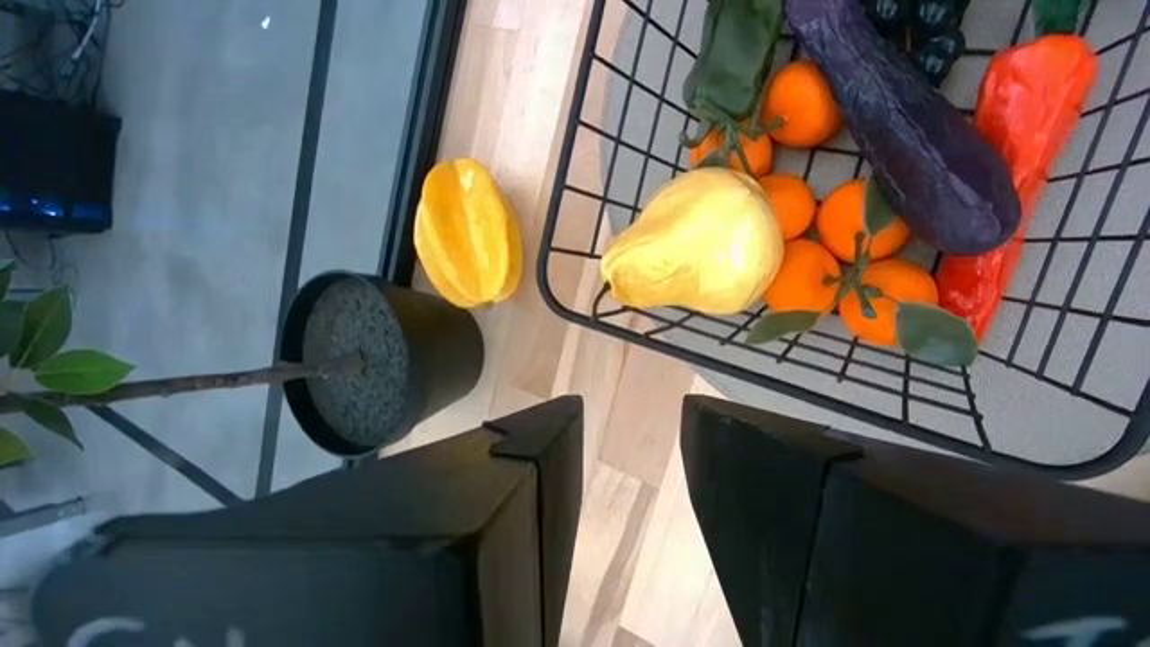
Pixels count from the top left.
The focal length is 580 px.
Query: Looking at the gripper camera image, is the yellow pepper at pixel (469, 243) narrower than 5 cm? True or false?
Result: false
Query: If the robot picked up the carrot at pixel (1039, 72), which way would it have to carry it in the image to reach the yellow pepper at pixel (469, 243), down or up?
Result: down
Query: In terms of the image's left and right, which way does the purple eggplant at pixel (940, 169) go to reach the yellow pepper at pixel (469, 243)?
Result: left
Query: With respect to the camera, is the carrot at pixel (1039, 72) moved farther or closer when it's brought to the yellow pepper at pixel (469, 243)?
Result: farther
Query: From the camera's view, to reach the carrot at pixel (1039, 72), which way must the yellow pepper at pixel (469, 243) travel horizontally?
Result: right
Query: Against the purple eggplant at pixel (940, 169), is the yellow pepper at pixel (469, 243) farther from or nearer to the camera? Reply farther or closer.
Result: farther
